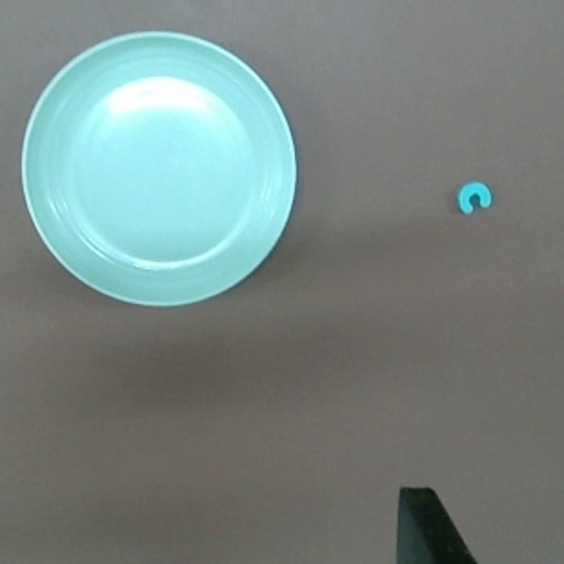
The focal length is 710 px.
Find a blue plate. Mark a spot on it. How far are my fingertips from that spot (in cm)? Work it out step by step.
Where the fingertips would meet: at (192, 503), depth ≈ 16.4 cm
Blue plate: at (161, 151), depth ≈ 52.6 cm
Forward = object depth − fingertip depth = 52.6 − 16.4 = 36.2 cm
Right of the fingertips ≈ -4.6 cm
Down from the fingertips ≈ -12.6 cm
Distance = √(forward² + right² + down²) = √(36.2² + (-4.6)² + (-12.6)²) = 38.6 cm
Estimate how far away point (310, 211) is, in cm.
54.3
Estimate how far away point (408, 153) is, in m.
0.54
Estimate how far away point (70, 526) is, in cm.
58.4
